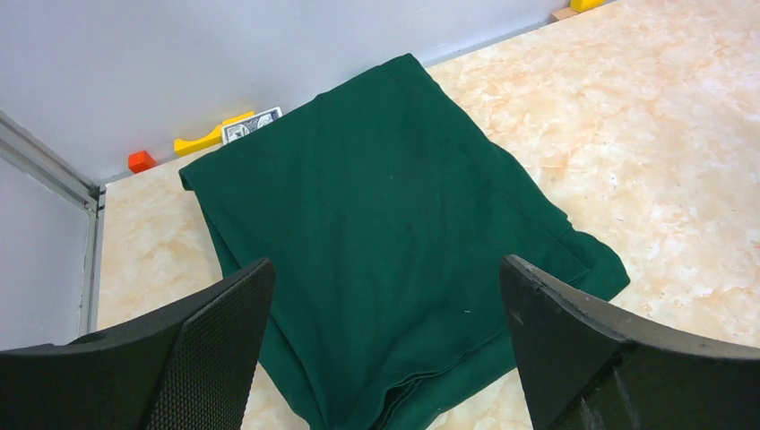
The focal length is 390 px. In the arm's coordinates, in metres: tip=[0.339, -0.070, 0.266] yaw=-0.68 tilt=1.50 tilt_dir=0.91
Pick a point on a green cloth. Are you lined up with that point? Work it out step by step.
Green cloth: pixel (367, 192)
Going straight down, the gripper lands at: (422, 373)
Gap right in the picture ~ -0.048 m
Gap up in the picture ~ 0.182 m
Picture right, in the arm's axes = (cos(yaw), sin(yaw)) = (cos(-0.68), sin(-0.68)) = (0.778, -0.629)
Picture up, in the arm's axes = (-sin(yaw), cos(yaw)) = (0.629, 0.778)
Move = gap right * picture right + gap up * picture up = -0.048 * (0.778, -0.629) + 0.182 * (0.629, 0.778) = (0.077, 0.172) m
Target = tip + move = (0.339, -0.070) + (0.077, 0.172) = (0.416, 0.102) m
Distance to move = sqrt(0.077**2 + 0.172**2) = 0.188 m
Lined up (within 0.02 m)? 0.188 >= 0.02, so no
